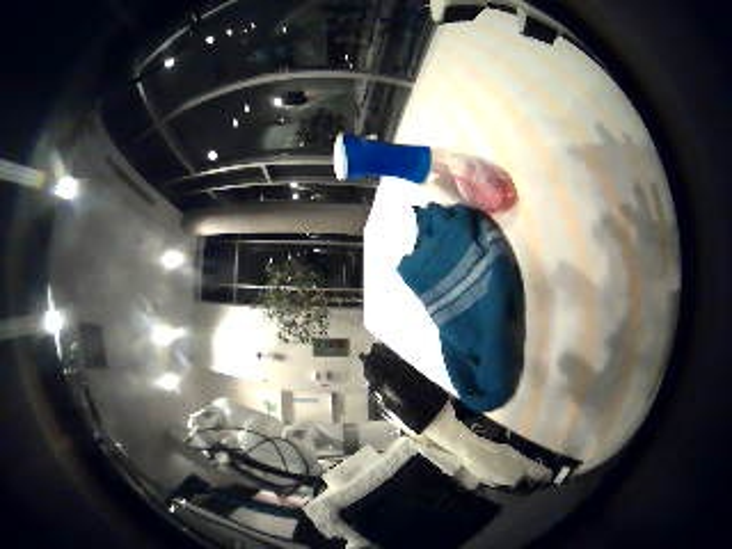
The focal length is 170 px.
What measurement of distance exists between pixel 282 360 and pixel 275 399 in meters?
0.886

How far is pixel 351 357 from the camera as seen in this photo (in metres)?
3.119

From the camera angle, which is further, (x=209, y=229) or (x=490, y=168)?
(x=209, y=229)

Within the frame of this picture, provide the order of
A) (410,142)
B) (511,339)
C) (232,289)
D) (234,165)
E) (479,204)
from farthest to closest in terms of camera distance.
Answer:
(232,289) > (234,165) > (410,142) > (479,204) > (511,339)

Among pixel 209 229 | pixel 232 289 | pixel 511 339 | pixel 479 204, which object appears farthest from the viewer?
pixel 232 289

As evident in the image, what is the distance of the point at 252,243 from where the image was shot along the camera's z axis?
351.2 centimetres

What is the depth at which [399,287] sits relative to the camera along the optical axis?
2.276 feet

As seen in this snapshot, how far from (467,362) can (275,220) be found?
3187 millimetres

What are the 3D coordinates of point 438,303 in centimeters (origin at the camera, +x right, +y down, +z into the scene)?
(13.7, 6.5, 30.7)

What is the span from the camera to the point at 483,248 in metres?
0.236

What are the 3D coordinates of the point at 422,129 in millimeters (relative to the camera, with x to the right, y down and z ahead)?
(196, -476, 472)

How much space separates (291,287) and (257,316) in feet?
4.440

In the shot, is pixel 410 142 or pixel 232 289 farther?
pixel 232 289

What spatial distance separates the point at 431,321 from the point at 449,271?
7.26 inches

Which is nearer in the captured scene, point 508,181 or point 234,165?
point 508,181

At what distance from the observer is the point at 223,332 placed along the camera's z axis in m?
2.794

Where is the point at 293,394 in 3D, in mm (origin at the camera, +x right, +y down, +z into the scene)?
(-1400, 2498, 2794)

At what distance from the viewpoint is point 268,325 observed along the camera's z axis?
119.55 inches

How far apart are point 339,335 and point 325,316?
90.5 centimetres

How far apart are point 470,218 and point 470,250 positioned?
0.052 m

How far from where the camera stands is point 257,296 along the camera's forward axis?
10.965 feet

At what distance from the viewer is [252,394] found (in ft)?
8.450

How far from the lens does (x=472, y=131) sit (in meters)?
0.252
